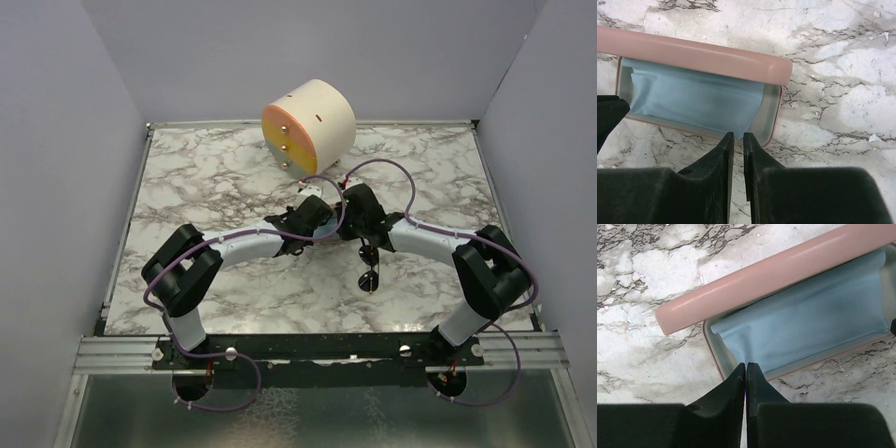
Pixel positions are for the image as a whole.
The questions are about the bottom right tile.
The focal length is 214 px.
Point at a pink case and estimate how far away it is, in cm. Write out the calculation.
Pixel: (788, 268)
Endpoints: (786, 250), (799, 280)
Apparent size = √((799 − 786)² + (280 − 250)²) = 33 px
Real size ≈ 1.4 cm
Distance from the camera = focal length × real size / apparent size = 214 × 1.4 / 33 = 9.1 cm
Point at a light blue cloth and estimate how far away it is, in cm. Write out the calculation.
Pixel: (810, 312)
Endpoints: (732, 353), (880, 291)
Apparent size = √((880 − 732)² + (353 − 291)²) = 160 px
Real size ≈ 12.9 cm
Distance from the camera = focal length × real size / apparent size = 214 × 12.9 / 160 = 17.3 cm
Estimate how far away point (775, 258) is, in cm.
9.4
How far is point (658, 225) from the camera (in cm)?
17.6
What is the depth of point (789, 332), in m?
0.177
